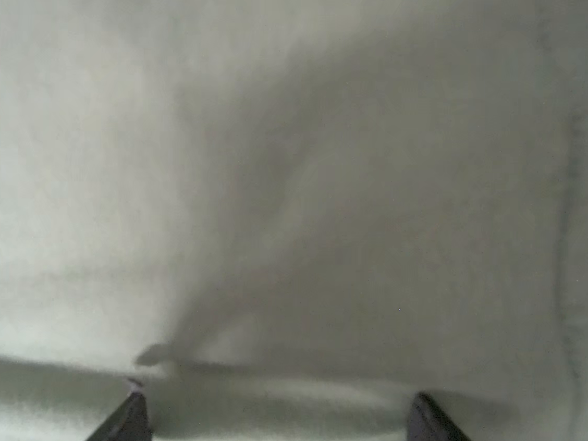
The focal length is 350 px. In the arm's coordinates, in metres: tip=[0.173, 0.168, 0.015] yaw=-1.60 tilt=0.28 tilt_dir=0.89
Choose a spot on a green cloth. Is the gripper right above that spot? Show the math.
Green cloth: pixel (323, 146)
Spot straight below the gripper: (284, 391)
Error right in the image ≈ 0.009 m
Error up in the image ≈ 0.066 m
Image right, in the arm's axes = (cos(yaw), sin(yaw)) = (cos(-1.60), sin(-1.60)) = (-0.029, -1.000)
Image up, in the arm's axes = (-sin(yaw), cos(yaw)) = (1.000, -0.029)
Move = error right × image right + error up × image up = 0.009 × (-0.029, -1.000) + 0.066 × (1.000, -0.029) = (0.066, -0.011) m
Goal = tip + move = (0.173, 0.168) + (0.066, -0.011) = (0.239, 0.157) m
Length of the move = √(0.066² + (-0.011)²) = 0.067 m
Lined up (within 0.02 m)? 0.067 ≥ 0.02, so no
